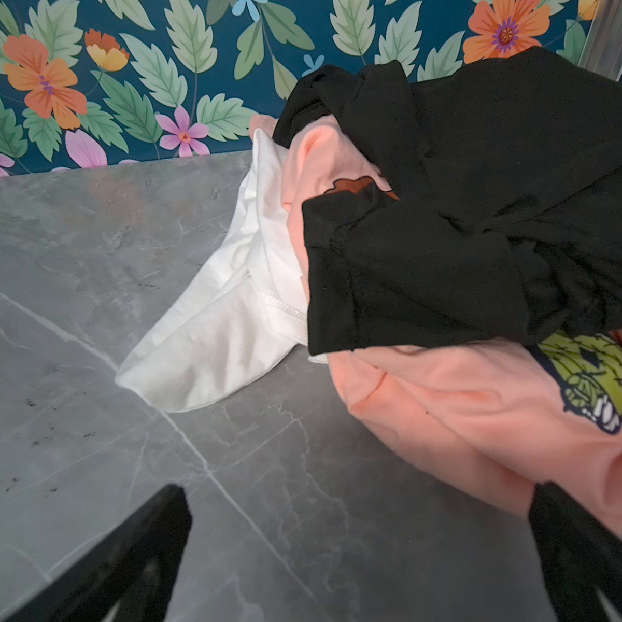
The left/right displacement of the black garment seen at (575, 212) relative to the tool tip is 105 millimetres to the right.
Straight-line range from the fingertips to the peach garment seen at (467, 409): 62 millimetres.
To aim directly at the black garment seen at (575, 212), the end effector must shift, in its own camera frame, up.
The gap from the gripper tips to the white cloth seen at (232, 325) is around 135 millimetres.
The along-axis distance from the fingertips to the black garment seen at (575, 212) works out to 103 millimetres.
